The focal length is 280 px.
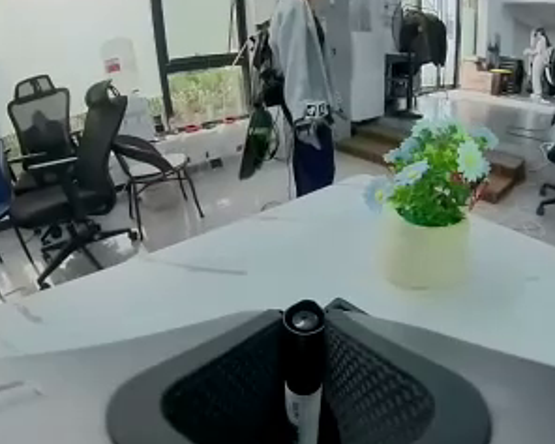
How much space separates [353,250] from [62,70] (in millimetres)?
3080

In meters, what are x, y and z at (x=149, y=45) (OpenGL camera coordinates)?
(-1.299, 1.659, -2.319)

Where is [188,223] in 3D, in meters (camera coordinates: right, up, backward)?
(-0.631, -0.021, -1.988)

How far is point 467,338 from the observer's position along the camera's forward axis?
0.764 ft

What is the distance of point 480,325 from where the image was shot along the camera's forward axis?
0.787ft

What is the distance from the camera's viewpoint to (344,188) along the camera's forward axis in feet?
1.73

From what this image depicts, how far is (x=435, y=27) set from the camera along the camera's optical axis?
3043 millimetres

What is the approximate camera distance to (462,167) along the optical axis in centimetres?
20.7

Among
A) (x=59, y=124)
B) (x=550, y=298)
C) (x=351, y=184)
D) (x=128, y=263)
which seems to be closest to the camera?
(x=550, y=298)

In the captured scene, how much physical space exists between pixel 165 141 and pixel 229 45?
1319 millimetres

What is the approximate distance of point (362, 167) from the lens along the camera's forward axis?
2563mm

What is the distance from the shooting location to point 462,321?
24.9 centimetres

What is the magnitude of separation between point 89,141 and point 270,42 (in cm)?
128.7

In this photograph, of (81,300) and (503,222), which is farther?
(503,222)

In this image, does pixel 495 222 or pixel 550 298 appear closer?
pixel 550 298

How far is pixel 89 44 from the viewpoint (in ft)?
6.84

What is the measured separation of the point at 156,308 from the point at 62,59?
2998 millimetres
